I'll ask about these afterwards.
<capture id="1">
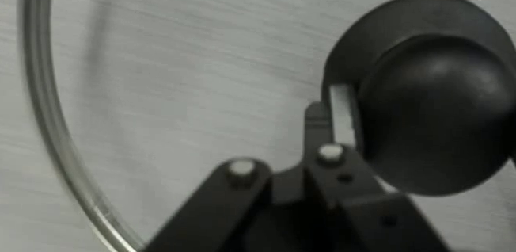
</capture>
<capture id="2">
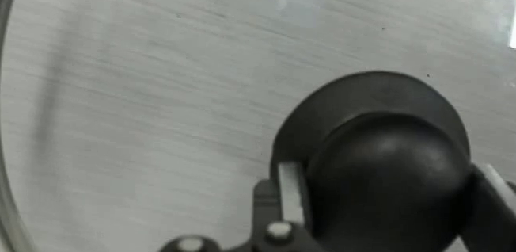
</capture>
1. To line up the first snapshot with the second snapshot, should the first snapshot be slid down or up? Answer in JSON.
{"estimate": "down"}
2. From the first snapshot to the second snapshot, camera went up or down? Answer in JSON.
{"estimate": "up"}
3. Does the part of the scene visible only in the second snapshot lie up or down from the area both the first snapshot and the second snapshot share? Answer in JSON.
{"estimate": "up"}
